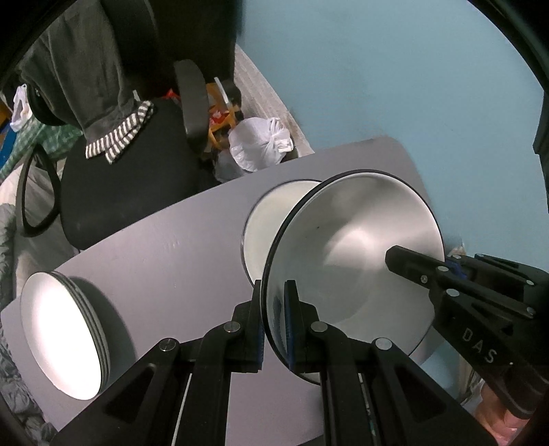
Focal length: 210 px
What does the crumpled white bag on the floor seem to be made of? Thin plastic
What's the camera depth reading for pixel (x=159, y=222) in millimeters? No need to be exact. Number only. 215
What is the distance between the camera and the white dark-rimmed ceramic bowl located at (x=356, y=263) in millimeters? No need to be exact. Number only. 128
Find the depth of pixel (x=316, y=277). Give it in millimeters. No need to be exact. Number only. 123
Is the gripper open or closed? The gripper is open, with its jaws spread wide apart.
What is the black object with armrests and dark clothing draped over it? It is a chair.
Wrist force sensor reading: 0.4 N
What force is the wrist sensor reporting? 0.4 N
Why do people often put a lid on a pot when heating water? A lid keeps the heat in, so the water boils sooner.
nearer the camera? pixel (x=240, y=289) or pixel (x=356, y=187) pixel (x=356, y=187)
